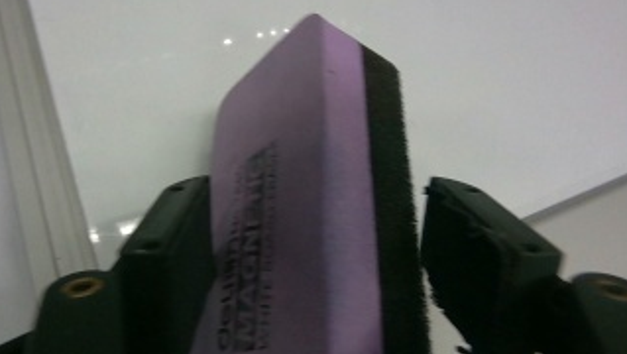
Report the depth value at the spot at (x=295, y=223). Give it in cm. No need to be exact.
8
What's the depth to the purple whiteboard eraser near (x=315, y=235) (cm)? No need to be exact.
9
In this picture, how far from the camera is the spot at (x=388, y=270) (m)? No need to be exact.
0.08
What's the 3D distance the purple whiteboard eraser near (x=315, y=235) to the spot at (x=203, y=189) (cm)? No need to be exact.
3
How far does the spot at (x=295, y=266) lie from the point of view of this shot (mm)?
90
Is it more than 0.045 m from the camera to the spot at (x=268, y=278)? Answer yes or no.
yes
